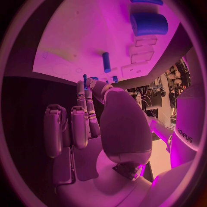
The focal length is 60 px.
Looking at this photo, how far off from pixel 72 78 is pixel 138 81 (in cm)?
47.5

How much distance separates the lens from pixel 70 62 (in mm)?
136

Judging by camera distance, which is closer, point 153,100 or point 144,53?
point 144,53

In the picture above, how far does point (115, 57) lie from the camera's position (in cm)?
15.2

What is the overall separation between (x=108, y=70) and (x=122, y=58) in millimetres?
83

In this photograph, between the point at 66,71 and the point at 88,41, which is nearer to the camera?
the point at 88,41

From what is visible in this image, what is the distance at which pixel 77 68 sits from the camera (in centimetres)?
17.3

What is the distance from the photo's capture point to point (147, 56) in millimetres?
114

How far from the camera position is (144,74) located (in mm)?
286

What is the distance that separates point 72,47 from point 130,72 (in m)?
0.249

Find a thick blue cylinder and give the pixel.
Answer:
(148, 24)

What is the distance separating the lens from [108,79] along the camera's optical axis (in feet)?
0.998

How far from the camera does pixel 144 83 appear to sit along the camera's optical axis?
48.8 cm

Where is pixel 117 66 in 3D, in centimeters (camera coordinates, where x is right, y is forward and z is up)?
(5.7, 19.6, 11.1)

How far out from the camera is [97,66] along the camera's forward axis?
0.188 m

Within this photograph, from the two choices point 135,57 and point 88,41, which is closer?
point 88,41

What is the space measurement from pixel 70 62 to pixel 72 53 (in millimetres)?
35

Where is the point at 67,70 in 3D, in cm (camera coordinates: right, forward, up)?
(-12.0, 16.9, 9.2)
